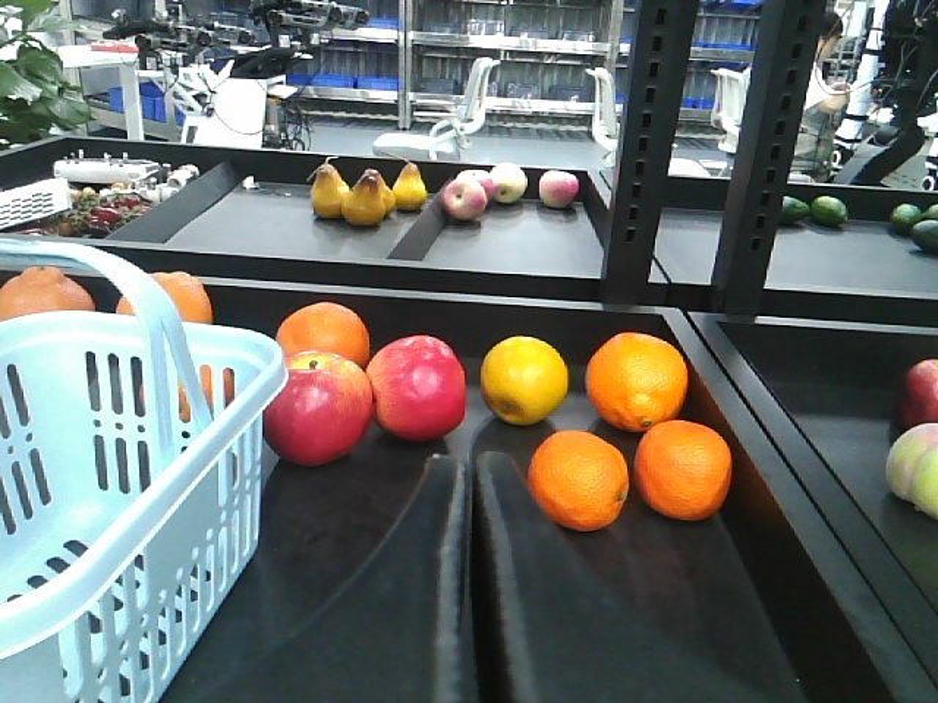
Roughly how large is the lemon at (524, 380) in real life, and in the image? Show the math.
Physical span ≈ 8.4 cm
Opposite edges: (524, 336), (524, 425)
Apparent span = 425 - 336 = 89 px
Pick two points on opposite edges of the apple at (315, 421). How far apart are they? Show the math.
Physical span ≈ 9.2 cm
Opposite edges: (298, 463), (342, 356)
Apparent span = sqrt((342 - 298)^2 + (463 - 356)^2) = 116 px
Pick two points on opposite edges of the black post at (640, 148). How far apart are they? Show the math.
Physical span ≈ 5.5 cm
Opposite edges: (619, 144), (670, 154)
Apparent span = sqrt((670 - 619)^2 + (154 - 144)^2) = 52 px
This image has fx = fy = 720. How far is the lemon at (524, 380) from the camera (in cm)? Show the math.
Depth = focal length * physical span / apparent span = 720 * 8.4 / 89 = 68.0 cm
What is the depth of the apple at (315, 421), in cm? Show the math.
Depth = focal length * physical span / apparent span = 720 * 9.2 / 116 = 57.1 cm
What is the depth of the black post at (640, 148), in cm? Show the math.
Depth = focal length * physical span / apparent span = 720 * 5.5 / 52 = 76.2 cm
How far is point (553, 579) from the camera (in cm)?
8.0
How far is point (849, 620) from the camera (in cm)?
39.9
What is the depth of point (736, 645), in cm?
46.1
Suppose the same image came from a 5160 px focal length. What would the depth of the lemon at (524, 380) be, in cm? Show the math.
Depth = focal length * physical span / apparent span = 5160 * 8.4 / 89 = 487.0 cm
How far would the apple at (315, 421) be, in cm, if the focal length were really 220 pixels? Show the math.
Depth = focal length * physical span / apparent span = 220 * 9.2 / 116 = 17.4 cm
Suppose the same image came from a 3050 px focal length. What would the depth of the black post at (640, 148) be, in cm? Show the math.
Depth = focal length * physical span / apparent span = 3050 * 5.5 / 52 = 322.6 cm
